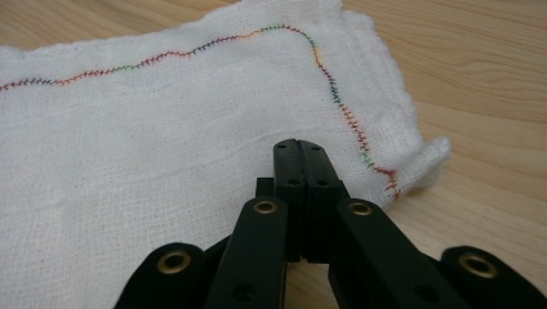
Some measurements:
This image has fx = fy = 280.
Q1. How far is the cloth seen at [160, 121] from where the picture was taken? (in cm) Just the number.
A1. 13.6

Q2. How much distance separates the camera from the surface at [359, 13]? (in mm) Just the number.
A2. 173

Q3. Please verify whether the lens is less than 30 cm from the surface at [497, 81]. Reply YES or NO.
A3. YES

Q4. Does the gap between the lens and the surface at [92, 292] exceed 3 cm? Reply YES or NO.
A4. YES

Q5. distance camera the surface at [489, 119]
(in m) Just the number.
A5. 0.134

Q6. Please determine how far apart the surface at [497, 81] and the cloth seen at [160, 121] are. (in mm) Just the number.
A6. 174

